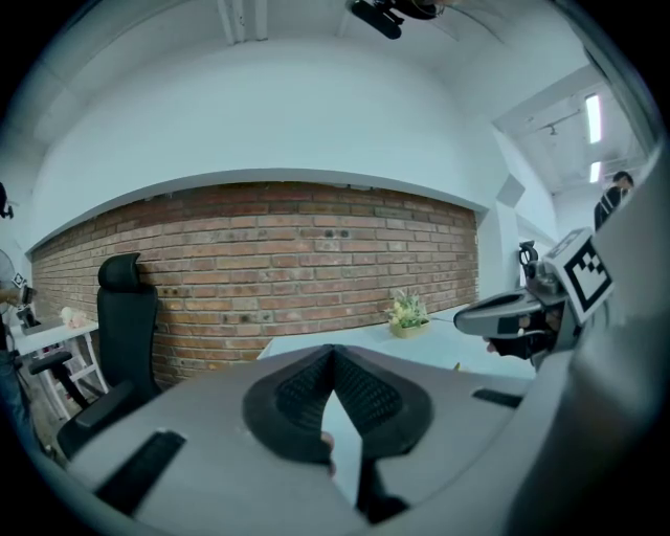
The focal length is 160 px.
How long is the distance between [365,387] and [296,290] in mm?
618

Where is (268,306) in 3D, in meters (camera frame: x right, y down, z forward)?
(-0.278, 0.164, 0.627)

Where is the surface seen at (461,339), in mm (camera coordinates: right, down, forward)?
(487, 279, 481)

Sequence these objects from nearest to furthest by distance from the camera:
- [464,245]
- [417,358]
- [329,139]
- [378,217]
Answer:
[417,358], [329,139], [378,217], [464,245]

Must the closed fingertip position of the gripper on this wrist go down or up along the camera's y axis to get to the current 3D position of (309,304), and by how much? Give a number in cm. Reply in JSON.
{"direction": "down", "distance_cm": 10.5}

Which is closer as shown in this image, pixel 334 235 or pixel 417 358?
pixel 417 358

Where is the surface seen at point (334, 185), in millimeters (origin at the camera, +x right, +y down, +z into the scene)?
(-1, -387, 697)

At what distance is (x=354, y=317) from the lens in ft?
2.339

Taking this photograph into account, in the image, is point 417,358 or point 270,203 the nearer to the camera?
point 417,358

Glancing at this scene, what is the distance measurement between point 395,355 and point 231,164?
891 millimetres

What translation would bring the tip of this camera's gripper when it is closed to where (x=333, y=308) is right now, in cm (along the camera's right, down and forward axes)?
(-1.3, 12.9, 58.1)

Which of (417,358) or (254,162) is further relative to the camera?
(254,162)

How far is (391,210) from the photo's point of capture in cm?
76.7

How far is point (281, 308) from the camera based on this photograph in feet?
2.096

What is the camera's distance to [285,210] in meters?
0.648

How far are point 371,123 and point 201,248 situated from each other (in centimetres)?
96.9

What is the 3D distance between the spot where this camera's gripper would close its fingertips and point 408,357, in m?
0.466

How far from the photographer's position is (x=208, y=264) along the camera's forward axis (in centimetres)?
57.1

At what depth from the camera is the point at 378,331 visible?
0.662 meters

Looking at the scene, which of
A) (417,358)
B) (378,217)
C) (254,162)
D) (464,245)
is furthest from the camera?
(464,245)

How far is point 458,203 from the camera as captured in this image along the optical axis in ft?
2.665

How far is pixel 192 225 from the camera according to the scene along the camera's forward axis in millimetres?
550

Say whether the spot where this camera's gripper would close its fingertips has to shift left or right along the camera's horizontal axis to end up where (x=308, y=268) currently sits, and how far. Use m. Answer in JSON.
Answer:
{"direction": "left", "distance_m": 0.121}

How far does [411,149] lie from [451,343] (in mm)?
898

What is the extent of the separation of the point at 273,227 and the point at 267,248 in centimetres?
9.4

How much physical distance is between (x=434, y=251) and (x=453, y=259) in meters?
0.187

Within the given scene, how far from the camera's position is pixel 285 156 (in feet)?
1.679
